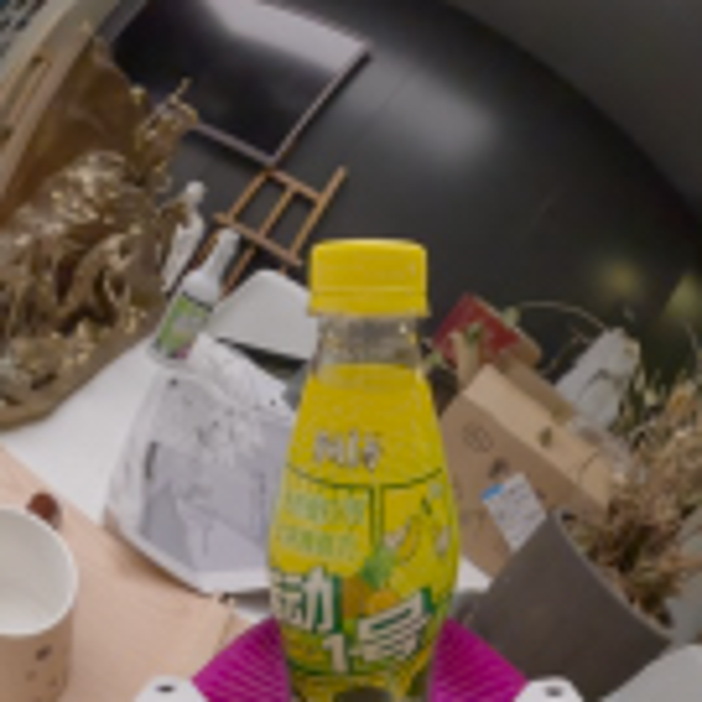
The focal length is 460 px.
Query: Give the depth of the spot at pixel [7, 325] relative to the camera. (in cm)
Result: 35.6 cm
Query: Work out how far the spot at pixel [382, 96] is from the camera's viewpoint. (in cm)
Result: 220.0 cm
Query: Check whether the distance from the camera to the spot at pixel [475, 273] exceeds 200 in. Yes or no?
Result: no
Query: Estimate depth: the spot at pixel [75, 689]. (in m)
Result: 0.183 m
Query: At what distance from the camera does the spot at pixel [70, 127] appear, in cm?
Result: 44.1 cm
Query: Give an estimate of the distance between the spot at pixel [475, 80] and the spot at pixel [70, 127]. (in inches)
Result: 93.9 in
